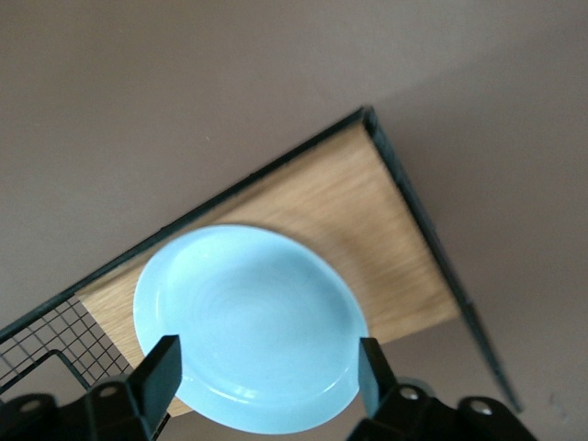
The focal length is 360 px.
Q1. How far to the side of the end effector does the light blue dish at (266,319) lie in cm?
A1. left by 1.1 centimeters

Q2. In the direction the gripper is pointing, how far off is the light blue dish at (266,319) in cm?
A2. approximately 11.2 centimeters

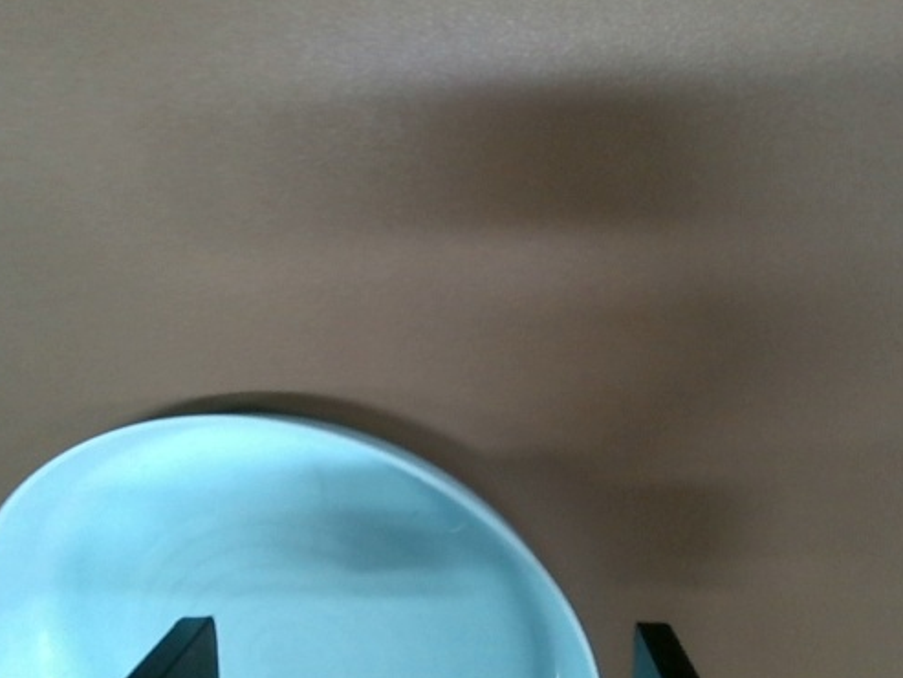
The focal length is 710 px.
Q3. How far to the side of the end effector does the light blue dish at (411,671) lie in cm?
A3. left by 0.9 centimeters

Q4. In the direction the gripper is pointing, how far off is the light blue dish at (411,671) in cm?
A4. approximately 4.6 centimeters

